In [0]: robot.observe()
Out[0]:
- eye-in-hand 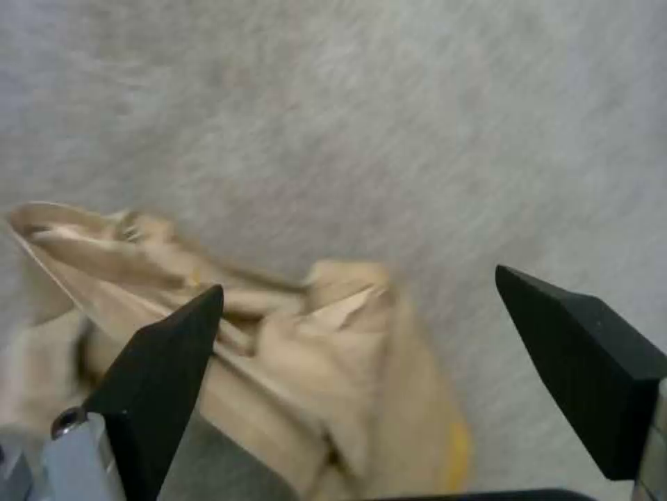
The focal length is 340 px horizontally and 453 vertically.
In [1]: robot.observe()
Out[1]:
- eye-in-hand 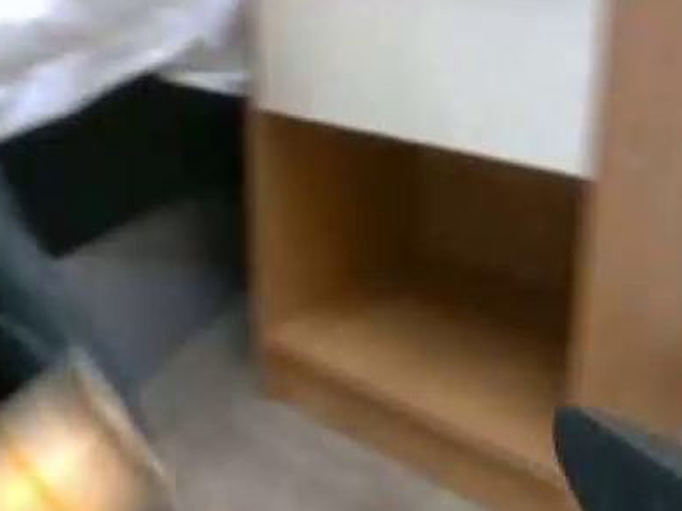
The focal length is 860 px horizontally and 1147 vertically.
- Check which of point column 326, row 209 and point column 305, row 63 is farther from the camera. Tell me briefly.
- Point column 326, row 209 is the more distant one.
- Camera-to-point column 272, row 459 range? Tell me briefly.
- Somewhere near 95 cm.
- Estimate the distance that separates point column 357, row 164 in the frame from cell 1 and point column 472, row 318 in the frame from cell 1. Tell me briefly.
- Somewhere around 20 cm.
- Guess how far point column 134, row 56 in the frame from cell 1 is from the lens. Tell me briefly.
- It's about 83 cm away.
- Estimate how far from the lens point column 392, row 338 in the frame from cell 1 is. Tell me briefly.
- Its depth is about 103 cm.
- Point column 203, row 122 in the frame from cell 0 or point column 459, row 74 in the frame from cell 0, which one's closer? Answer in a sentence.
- Point column 203, row 122 in the frame from cell 0 is closer.
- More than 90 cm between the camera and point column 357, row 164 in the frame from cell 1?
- Yes.
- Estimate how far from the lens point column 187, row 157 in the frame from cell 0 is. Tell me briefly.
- I'd estimate 17 cm.
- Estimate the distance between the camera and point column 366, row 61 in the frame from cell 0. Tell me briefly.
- 21 cm, roughly.
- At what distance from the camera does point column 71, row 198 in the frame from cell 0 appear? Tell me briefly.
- Roughly 16 cm.
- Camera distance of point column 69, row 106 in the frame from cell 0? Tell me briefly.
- Depth: 17 cm.
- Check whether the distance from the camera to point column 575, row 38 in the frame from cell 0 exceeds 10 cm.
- Yes.
